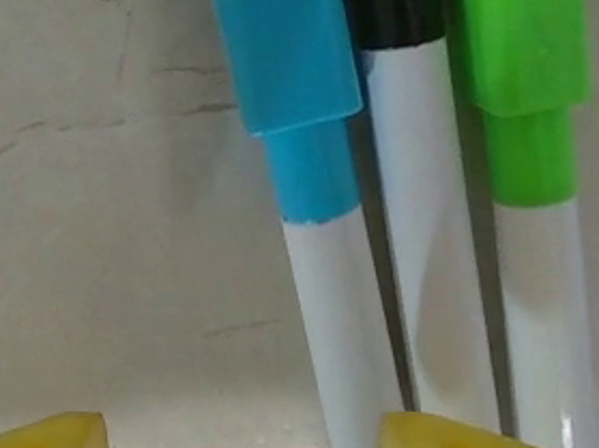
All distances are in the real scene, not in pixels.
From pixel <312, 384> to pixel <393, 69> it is 1.6 inches.
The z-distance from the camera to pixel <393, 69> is 3.4 inches.
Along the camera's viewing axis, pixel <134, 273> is 3.9 inches out.
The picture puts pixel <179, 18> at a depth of 3.6 inches.
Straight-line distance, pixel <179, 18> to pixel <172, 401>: 1.8 inches.
